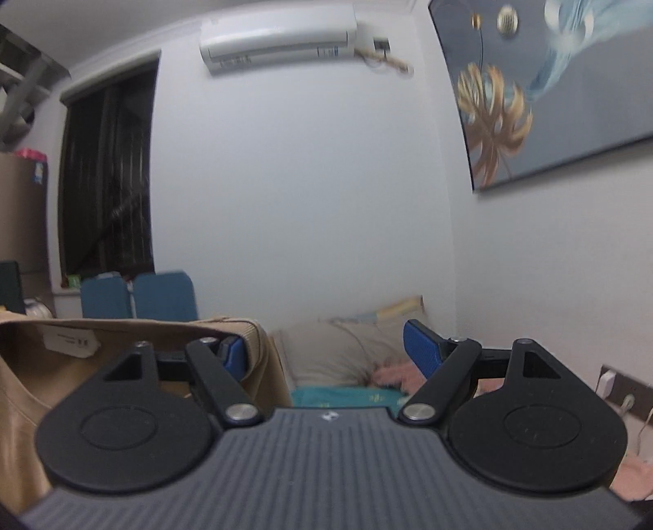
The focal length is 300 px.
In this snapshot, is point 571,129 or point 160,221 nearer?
point 571,129

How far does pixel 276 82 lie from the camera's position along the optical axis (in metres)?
1.366

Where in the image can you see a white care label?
(69, 340)

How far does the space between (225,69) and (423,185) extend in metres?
1.202

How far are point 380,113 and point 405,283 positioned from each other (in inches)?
33.65

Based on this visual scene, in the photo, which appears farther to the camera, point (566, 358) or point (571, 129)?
point (566, 358)

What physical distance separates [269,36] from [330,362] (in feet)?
4.995

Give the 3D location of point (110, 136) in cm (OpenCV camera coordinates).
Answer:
(-140.3, -74.7, 142.8)

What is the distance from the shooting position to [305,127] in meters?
1.385

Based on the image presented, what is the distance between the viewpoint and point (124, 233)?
1450mm

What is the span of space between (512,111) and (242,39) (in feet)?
4.047

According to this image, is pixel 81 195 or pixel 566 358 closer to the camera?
pixel 566 358

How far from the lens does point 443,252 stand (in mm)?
1425

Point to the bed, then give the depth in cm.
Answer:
(338,398), 104.3 cm

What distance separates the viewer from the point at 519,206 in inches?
33.79

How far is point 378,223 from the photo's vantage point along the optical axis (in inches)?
55.57

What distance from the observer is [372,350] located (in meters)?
1.197

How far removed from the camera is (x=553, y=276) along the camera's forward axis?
716 millimetres

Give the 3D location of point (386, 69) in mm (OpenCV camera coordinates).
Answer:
(283, -990, 1387)
